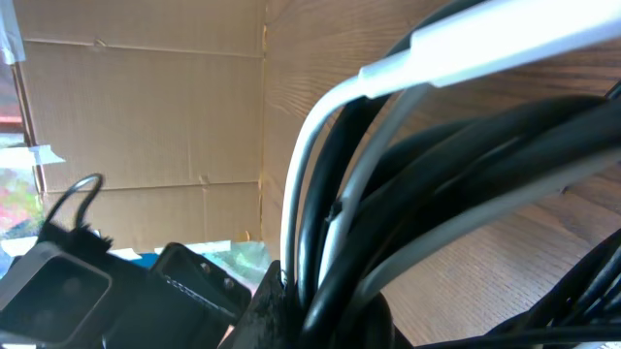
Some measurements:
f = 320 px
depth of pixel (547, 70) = 17.9cm
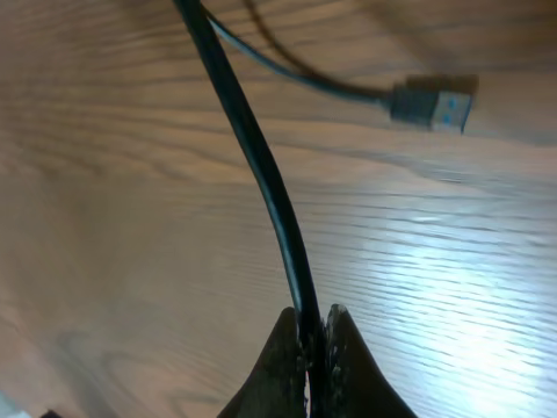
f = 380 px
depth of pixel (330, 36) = 16.4cm
